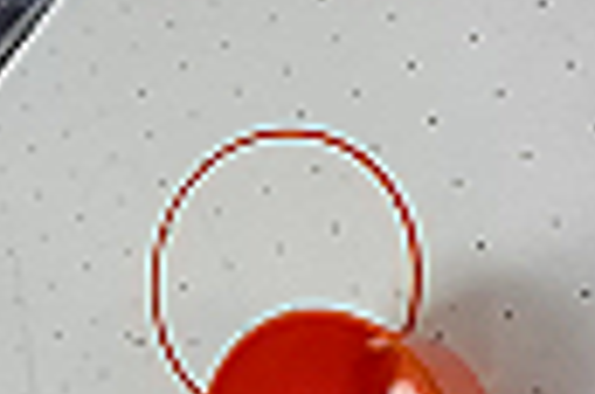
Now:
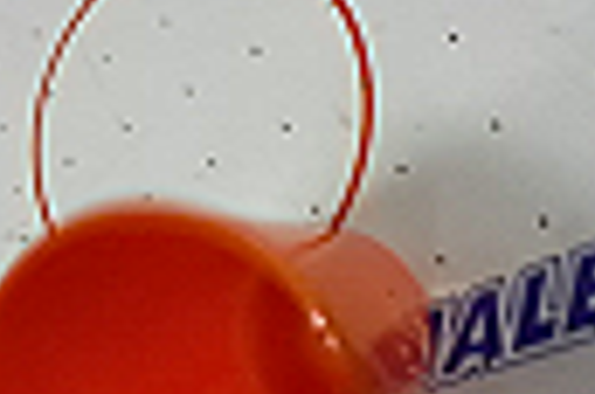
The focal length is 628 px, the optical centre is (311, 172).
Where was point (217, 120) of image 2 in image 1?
[301, 276]
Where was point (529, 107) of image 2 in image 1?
[532, 306]
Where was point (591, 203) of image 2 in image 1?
[571, 385]
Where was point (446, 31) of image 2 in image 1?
[476, 239]
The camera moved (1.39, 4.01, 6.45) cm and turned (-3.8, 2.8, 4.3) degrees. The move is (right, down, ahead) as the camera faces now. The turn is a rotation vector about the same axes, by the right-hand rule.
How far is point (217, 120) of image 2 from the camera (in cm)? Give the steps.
Same point in image 1: (301, 276)
Lens distortion: small
Corrected for the turn = (301, 276) rotated by (3.8, -2.8, -4.3) degrees = (277, 235)
Parallax in y = 235 - 120 = 115 px
Pixels from centre = 235 - 172 = 63 px
Depth = (focal length × move down - pixels from centre × move ahead) / parallax = (628 × 4.01 - 63 × 6.45) / 115 = (2518.28 - 406.35) / 115 = 2111.93 / 115 = 18.4 cm
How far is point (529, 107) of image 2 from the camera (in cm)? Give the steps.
Same point in image 1: (532, 306)
Lens distortion: small
Corrected for the turn = (532, 306) rotated by (3.8, -2.8, -4.3) degrees = (503, 246)
Parallax in y = 246 - 107 = 139 px
Pixels from centre = 246 - 172 = 74 px
Depth = (focal length × move down - pixels from centre × move ahead) / parallax = (628 × 4.01 - 74 × 6.45) / 139 = (2518.28 - 477.3) / 139 = 2040.98 / 139 = 14.7 cm
